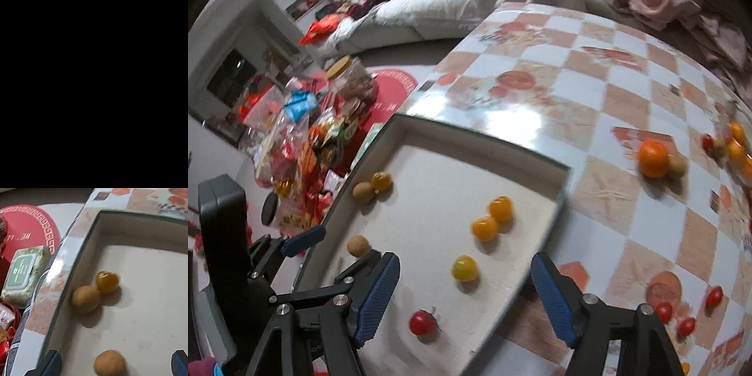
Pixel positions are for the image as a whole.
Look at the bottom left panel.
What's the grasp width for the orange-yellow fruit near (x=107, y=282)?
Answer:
0.023 m
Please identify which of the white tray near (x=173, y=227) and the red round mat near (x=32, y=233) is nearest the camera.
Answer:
the white tray
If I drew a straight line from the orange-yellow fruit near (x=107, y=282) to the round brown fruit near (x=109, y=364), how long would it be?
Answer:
0.074 m
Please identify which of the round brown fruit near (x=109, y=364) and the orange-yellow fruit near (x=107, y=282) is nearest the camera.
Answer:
the round brown fruit
